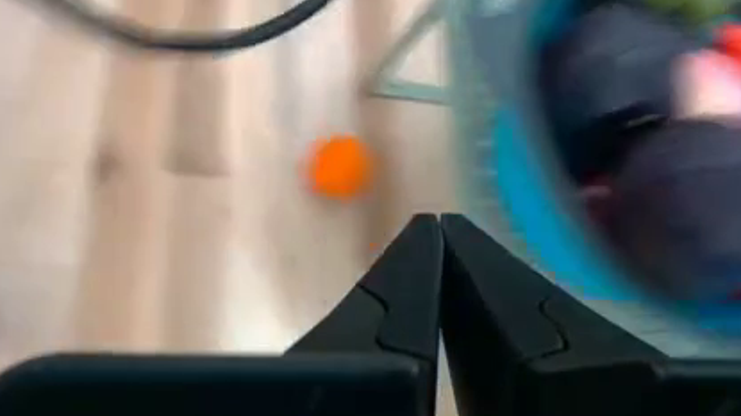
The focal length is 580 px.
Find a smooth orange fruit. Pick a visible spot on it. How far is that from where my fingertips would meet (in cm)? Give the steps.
Where the fingertips would meet: at (441, 237), depth ~ 10.9 cm
Smooth orange fruit: at (341, 159), depth ~ 40.2 cm
Forward = object depth - fingertip depth = 40.2 - 10.9 = 29.3 cm
Right of the fingertips ~ -4.0 cm
Down from the fingertips ~ -0.4 cm
Total distance = sqrt(forward**2 + right**2 + down**2) = sqrt(29.3**2 + (-4.0)**2 + (-0.4)**2) = 29.6 cm
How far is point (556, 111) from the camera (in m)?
0.231
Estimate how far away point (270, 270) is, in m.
0.373
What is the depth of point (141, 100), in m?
0.383
